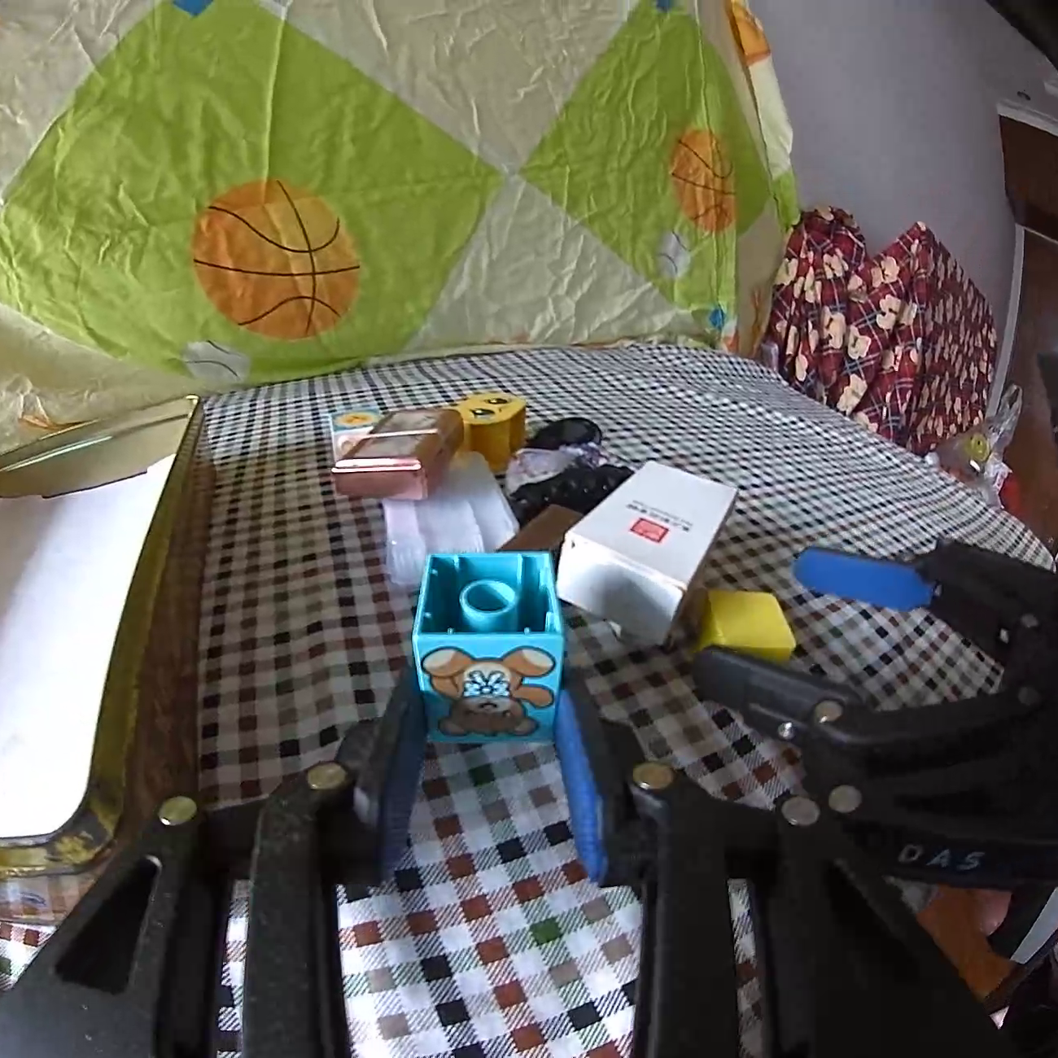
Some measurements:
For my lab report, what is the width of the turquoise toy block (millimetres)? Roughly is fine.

31 millimeters.

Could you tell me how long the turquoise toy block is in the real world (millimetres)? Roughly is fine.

46 millimeters.

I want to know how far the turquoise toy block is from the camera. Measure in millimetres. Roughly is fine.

111 millimeters.

